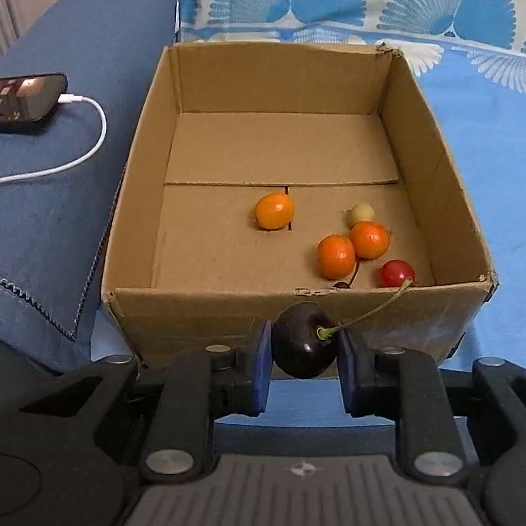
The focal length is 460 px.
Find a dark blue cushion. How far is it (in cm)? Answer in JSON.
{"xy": [31, 208], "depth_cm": 31.5}
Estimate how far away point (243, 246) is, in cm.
44.2
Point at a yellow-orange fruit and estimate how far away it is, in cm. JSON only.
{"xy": [274, 210], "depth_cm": 44.5}
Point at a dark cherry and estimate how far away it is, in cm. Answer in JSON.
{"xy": [304, 349], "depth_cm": 13.6}
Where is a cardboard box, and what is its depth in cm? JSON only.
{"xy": [197, 318], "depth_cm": 30.2}
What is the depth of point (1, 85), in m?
0.365
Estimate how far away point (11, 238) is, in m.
0.291
